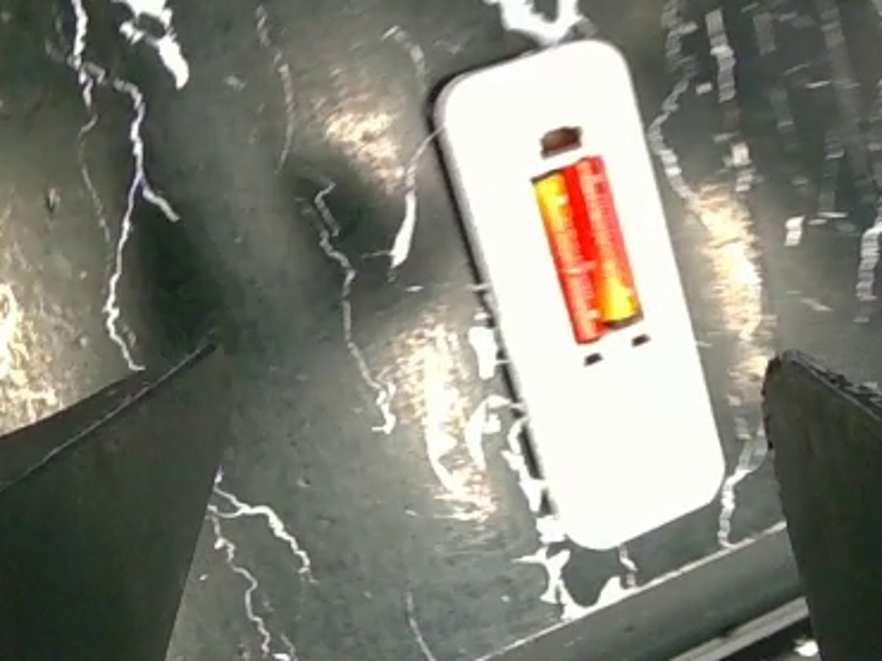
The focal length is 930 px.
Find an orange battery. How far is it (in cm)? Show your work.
Location: (566, 230)
Edges: (552, 174), (592, 341)
Apparent size = √((592 − 552)² + (341 − 174)²) = 172 px
Physical size ≈ 4.4 cm
Distance from the camera = focal length × physical size ÷ apparent size = 930 × 4.4 ÷ 172 = 23.8 cm
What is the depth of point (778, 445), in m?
0.141
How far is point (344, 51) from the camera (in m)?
0.228
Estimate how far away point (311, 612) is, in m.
0.245
